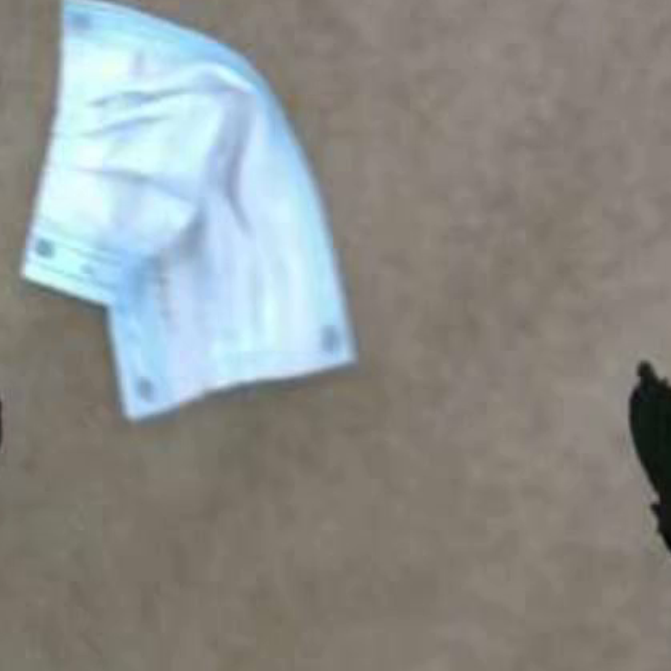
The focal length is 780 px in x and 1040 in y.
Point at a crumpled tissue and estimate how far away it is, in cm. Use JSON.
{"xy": [184, 247], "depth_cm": 29.3}
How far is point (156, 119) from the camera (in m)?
0.295
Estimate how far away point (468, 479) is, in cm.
31.1
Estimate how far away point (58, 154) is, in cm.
28.8
